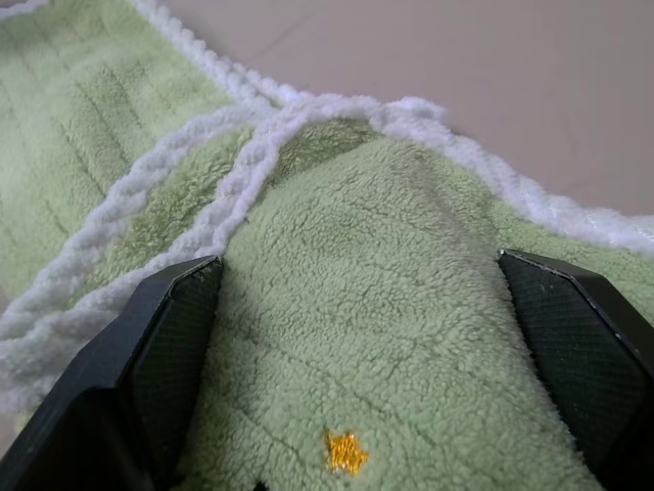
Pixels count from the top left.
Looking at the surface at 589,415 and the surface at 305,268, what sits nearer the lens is the surface at 589,415.
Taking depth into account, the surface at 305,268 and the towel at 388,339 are 2.5 centimeters apart.
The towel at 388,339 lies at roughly 7.6 centimeters from the camera.
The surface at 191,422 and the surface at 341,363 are 3.1 centimeters apart.
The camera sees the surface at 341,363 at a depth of 7.5 centimeters.
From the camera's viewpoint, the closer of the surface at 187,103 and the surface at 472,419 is the surface at 472,419.
